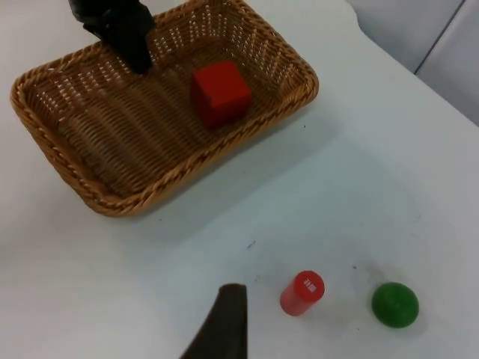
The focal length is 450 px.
Determine the physical width of the red cube. Answer in m.
Close to 0.064 m.

what is distance of the woven wicker basket to the camera
Answer in m.
That's 0.437 m.

Say the depth of the red cylinder. Answer in m.
0.399 m or so.

